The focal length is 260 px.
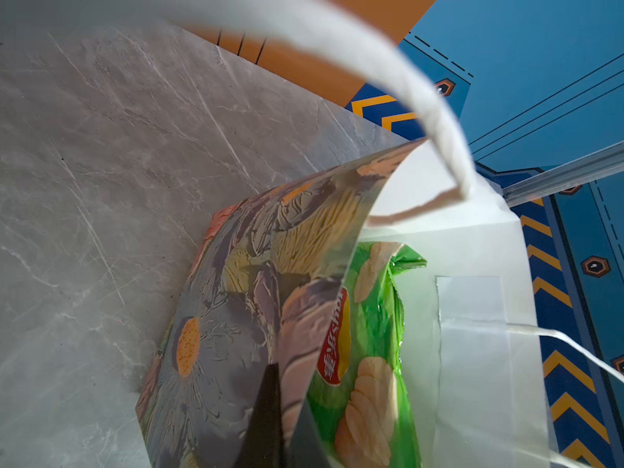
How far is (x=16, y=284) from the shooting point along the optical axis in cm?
22.8

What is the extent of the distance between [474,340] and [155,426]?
0.793 feet

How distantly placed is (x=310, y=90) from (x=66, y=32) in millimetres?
392

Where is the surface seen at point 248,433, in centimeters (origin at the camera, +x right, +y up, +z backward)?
(-1.6, -4.6, -6.4)

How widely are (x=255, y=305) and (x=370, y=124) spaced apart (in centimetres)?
55.7

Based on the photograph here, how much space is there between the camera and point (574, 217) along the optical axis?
785 millimetres

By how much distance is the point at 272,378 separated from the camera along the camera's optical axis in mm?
84

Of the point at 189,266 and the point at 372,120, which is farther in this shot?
the point at 372,120

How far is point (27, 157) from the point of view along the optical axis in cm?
25.5

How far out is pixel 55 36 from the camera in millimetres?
300

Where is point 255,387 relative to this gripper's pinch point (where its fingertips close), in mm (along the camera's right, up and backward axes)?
(-11, -5, -3)

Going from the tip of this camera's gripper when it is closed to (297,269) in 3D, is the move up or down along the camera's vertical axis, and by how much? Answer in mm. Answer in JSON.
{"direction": "up", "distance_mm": 37}

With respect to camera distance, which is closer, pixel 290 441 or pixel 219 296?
pixel 290 441

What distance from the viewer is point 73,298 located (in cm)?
24.8

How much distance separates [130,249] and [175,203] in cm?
7.5

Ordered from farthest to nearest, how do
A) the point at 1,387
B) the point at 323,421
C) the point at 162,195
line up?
the point at 162,195
the point at 1,387
the point at 323,421

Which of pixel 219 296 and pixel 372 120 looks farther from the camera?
pixel 372 120

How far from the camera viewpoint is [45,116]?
273 millimetres

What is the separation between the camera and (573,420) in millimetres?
707

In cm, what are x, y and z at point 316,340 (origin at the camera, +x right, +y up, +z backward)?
(0.1, -3.0, -7.9)

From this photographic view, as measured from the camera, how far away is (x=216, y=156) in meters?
0.374

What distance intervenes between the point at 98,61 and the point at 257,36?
0.826ft

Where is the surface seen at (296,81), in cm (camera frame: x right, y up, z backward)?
(-3.4, 28.4, -51.6)

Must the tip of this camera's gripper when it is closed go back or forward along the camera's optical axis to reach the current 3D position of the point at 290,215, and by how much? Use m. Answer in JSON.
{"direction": "forward", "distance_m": 0.023}

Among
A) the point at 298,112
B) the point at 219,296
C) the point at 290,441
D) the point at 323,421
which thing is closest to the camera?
the point at 290,441

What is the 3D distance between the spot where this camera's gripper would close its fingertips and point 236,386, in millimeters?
25

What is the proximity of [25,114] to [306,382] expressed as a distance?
1.355 ft
